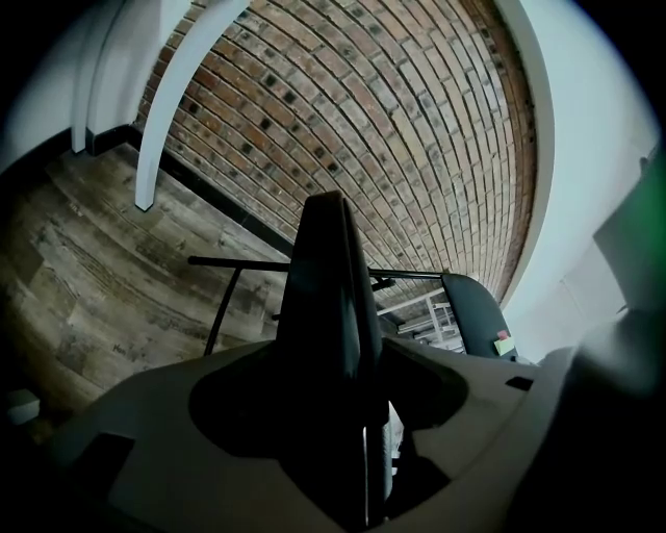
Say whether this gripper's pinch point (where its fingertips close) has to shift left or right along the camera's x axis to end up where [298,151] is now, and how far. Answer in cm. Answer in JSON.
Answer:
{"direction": "left", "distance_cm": 12.2}

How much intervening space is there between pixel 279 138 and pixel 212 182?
33.8 cm

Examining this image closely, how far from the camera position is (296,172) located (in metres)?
0.523

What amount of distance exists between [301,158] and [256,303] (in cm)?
57.0

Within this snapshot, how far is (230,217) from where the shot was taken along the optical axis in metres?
0.633

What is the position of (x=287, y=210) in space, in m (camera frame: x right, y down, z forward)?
(-0.189, -0.231, 0.648)

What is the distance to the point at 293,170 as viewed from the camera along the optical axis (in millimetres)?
517

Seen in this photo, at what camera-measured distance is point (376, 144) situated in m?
0.448

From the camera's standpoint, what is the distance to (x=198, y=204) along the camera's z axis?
1.710 feet

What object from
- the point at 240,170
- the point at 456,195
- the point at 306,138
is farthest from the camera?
the point at 456,195

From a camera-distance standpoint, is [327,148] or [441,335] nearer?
[327,148]

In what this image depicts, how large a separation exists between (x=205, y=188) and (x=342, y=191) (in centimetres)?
58.1

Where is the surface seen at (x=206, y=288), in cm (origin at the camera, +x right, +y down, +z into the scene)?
(-41.7, 8.3, 44.2)

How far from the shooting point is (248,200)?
59.9 centimetres

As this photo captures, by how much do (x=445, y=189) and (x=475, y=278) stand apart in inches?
33.80

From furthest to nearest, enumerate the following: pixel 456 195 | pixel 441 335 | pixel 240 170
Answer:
pixel 441 335
pixel 456 195
pixel 240 170

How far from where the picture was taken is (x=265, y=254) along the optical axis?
731 mm

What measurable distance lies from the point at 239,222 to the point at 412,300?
46.18 inches

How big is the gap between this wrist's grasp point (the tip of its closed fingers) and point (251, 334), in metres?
0.538

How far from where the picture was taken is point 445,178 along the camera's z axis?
1.697 ft

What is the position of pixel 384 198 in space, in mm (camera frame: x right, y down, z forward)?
(219, -272, 603)

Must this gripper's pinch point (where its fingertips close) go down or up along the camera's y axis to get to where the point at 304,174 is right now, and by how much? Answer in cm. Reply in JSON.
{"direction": "up", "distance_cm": 38.6}

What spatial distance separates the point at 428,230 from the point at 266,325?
870 millimetres

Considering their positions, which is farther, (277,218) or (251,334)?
(277,218)

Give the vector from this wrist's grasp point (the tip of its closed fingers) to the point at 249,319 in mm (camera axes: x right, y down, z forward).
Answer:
(-314, 152, 420)

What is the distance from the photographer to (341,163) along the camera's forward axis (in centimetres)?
50.4

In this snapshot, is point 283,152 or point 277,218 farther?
point 277,218
